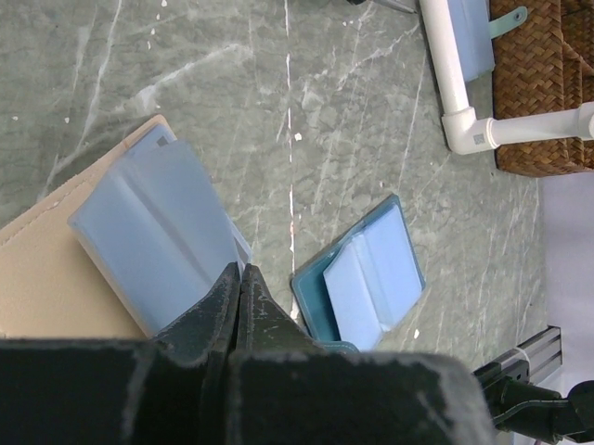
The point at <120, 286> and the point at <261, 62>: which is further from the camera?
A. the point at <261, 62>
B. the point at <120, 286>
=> A. the point at <261, 62>
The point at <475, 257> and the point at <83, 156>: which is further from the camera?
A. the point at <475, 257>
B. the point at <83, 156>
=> A. the point at <475, 257>
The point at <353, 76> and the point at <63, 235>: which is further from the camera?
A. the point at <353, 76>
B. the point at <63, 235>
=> A. the point at <353, 76>
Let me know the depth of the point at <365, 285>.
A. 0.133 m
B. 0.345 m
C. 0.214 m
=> B. 0.345 m
